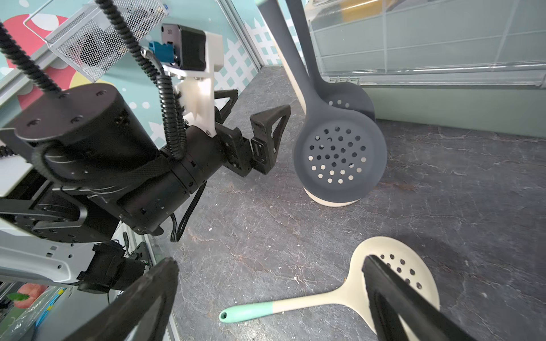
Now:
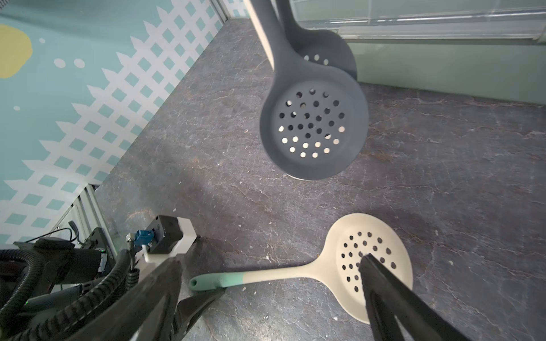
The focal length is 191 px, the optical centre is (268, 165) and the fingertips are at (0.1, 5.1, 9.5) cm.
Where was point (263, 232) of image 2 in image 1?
[291, 254]
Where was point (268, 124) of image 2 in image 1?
[300, 154]
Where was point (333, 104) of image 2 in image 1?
[355, 139]
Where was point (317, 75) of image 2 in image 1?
[341, 116]
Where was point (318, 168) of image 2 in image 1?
[344, 192]
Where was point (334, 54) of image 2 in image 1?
[354, 100]
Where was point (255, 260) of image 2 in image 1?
[284, 280]
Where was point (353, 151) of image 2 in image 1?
[374, 178]
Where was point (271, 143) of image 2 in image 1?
[302, 169]
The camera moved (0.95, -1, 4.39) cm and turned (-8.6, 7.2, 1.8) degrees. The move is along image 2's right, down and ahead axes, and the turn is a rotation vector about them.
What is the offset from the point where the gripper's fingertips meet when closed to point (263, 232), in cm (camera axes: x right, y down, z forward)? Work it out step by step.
In image 1: (291, 254)
Lens distortion: small, but non-square pixels can throw off triangulation
Depth ≈ 31.3 cm
Right of the camera ≈ -0.9 cm
Down from the camera ≈ 10.4 cm
Offset = (right, down, depth) - fingertips = (-0.9, 10.4, 31.3) - (0.1, 5.1, 9.5) = (-1.0, 5.3, 21.8) cm
Is that point where the fingertips would close? no
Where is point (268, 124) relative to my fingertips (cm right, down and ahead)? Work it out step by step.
In image 1: (300, 154)
Lens distortion: small
Corrected for the turn = (300, 154) rotated by (8.6, -7.2, -1.8) degrees = (275, 124)
Shift in x = 275 - 268 = 7 px, too small to triangulate
Depth ≈ 19.5 cm
Right of the camera ≈ 0.0 cm
Down from the camera ≈ -3.8 cm
Offset = (right, down, depth) - fingertips = (0.0, -3.8, 19.5) - (0.1, 5.1, 9.5) = (-0.1, -8.9, 10.0) cm
Is that point where the fingertips would close? no
